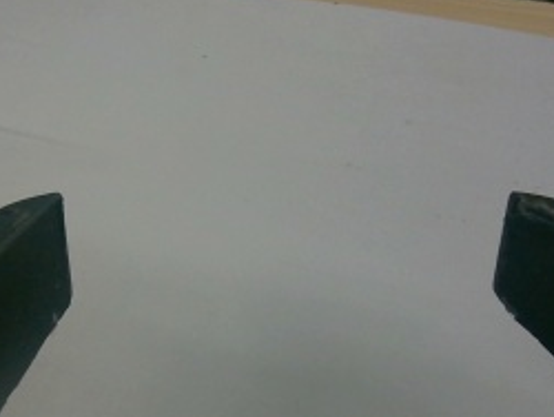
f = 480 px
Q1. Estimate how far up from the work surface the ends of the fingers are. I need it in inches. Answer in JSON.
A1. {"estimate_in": 3.9}

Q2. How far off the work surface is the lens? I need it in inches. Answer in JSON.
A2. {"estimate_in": 7.5}

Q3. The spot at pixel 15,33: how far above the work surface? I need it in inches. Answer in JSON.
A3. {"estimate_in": 0.0}

